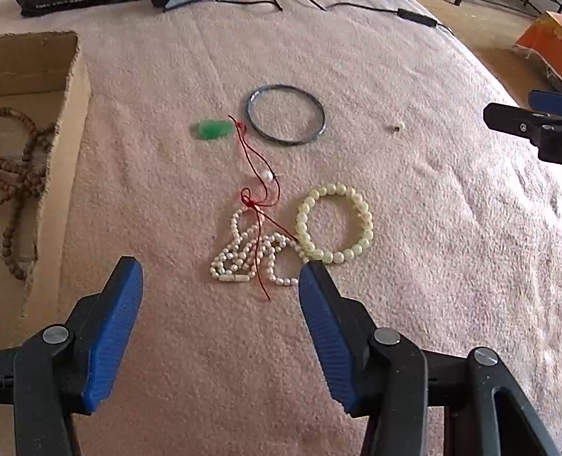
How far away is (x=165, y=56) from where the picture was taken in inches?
11.73

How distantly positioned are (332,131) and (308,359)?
18.4 cm

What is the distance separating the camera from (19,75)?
0.732 ft

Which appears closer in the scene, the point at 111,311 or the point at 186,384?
the point at 111,311

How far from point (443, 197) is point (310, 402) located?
0.655 feet

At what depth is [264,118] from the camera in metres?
0.286

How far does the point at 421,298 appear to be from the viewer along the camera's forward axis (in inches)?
9.43

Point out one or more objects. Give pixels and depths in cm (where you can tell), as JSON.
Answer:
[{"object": "pearl strand", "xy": [252, 255]}, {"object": "cardboard box", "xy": [67, 135], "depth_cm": 18.7}, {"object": "dark bangle", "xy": [289, 114]}, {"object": "green pendant", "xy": [213, 129], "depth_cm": 26.8}, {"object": "cream bead bracelet", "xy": [335, 223]}]

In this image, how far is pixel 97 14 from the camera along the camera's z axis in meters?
0.317

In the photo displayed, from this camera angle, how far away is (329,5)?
16.34 inches

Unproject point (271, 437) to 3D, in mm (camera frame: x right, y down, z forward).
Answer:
(0, 121, 180)

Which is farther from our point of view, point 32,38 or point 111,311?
point 32,38

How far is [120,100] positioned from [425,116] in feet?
0.968

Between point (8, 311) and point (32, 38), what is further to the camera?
point (32, 38)

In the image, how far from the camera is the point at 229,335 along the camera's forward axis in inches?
7.91

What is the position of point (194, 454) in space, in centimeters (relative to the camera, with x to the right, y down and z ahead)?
(-4.0, 12.8, 16.6)

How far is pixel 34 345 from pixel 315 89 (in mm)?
310

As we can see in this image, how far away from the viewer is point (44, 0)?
0.937 ft
